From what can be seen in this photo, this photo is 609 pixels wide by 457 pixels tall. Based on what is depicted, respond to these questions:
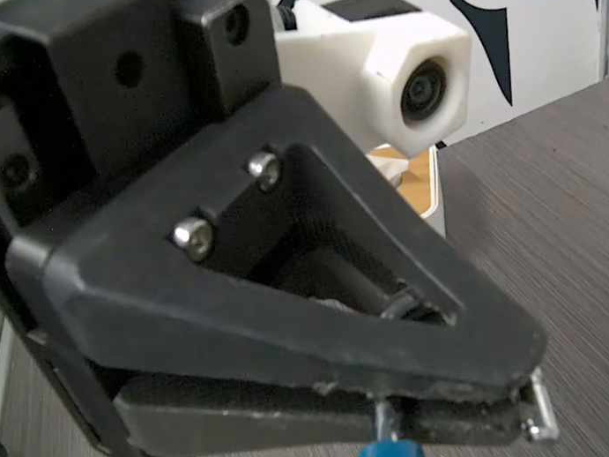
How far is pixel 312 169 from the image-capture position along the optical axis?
0.418 ft

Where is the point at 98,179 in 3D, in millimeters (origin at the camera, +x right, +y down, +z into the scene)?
(-36, -8, 117)

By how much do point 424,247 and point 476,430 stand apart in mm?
33

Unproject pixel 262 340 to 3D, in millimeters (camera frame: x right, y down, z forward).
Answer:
(-6, 17, 98)

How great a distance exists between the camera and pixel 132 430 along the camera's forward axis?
0.124m

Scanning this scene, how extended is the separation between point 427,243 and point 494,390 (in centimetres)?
3.1

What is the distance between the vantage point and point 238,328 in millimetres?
98

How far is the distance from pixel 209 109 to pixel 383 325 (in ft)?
0.192

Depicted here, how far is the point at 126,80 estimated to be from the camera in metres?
0.118

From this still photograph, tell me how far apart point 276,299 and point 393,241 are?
2.6cm

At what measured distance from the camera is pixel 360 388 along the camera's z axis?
0.323ft

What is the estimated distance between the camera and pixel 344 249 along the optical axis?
0.425 ft

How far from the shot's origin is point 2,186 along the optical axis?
0.363ft

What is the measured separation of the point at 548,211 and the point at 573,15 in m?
0.313

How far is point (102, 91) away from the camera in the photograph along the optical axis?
0.366 feet

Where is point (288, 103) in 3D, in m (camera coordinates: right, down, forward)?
(-0.002, -0.025, 0.132)

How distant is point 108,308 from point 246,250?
0.030 m

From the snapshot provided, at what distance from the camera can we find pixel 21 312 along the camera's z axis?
0.409 ft
